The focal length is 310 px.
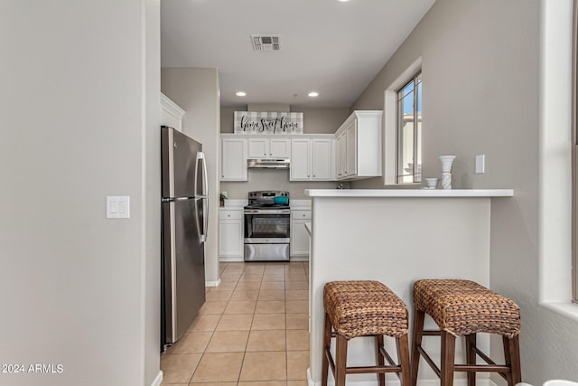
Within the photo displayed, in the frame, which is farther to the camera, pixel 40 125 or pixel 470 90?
pixel 470 90

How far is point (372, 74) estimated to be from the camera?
4148 mm

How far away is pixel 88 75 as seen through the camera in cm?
167

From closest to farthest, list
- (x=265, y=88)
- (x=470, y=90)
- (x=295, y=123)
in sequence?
(x=470, y=90)
(x=265, y=88)
(x=295, y=123)

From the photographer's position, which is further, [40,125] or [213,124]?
[213,124]

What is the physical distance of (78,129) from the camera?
1674 mm

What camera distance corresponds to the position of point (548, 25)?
150cm

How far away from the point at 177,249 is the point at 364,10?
8.36 feet

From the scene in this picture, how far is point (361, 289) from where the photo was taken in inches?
63.9

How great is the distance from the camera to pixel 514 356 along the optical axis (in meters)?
1.47

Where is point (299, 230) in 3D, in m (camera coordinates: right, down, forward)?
(0.18, 0.66, 5.34)

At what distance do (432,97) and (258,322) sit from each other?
8.36 feet

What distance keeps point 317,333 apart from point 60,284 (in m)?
1.47

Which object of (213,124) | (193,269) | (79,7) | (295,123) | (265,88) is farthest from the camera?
(295,123)

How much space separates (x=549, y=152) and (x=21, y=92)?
2.74m

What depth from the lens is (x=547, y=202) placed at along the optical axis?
1495 millimetres

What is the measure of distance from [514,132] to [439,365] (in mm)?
1450

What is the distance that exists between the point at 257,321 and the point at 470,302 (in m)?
1.94

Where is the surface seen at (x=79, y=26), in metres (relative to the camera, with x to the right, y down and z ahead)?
(-1.14, -0.90, 1.66)

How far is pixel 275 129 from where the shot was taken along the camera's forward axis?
216 inches

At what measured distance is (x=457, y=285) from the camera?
5.49 ft

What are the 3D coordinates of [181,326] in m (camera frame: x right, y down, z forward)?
(-0.81, 1.00, 2.29)
